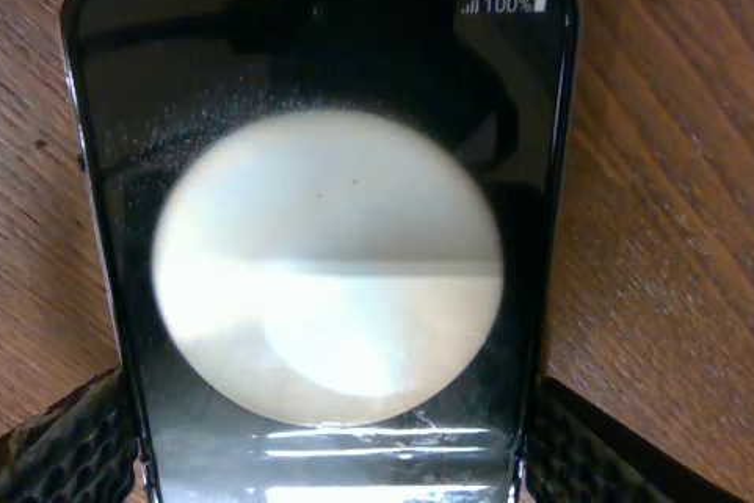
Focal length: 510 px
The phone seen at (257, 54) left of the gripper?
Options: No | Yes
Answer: Yes
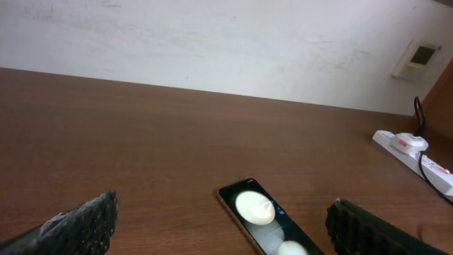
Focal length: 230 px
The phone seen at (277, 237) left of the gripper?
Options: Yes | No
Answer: No
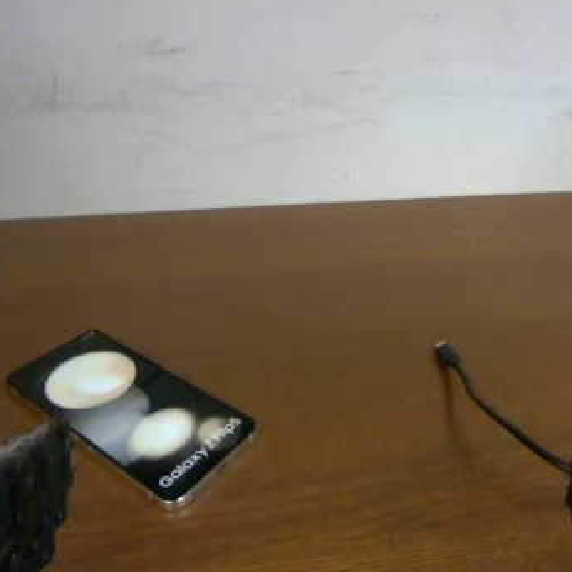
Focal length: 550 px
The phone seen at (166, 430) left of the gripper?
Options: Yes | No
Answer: Yes
